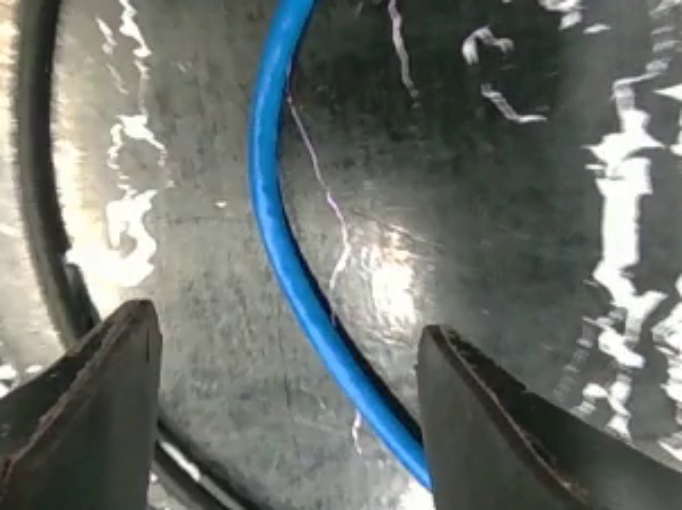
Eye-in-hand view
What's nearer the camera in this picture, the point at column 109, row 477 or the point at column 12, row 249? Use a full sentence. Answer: For the point at column 109, row 477 versus the point at column 12, row 249, closer to the camera is the point at column 109, row 477.
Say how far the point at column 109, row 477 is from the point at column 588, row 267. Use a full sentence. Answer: The point at column 109, row 477 and the point at column 588, row 267 sit about 0.117 m from each other.
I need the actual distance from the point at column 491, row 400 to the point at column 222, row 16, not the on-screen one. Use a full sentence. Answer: The point at column 491, row 400 and the point at column 222, row 16 are 0.101 m apart.
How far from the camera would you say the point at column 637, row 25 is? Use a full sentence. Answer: The picture puts the point at column 637, row 25 at a depth of 0.172 m.
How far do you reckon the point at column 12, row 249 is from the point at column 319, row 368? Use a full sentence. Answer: The direct distance between the point at column 12, row 249 and the point at column 319, row 368 works out to 0.075 m.
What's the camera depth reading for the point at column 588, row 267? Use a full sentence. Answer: By my estimate, the point at column 588, row 267 is 0.195 m from the camera.
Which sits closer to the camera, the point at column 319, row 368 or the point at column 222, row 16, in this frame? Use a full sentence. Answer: In this photo, of the point at column 319, row 368 and the point at column 222, row 16, the one closer to the camera is the point at column 222, row 16.
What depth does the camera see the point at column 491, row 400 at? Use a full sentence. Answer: The range from the camera to the point at column 491, row 400 is 0.106 m.
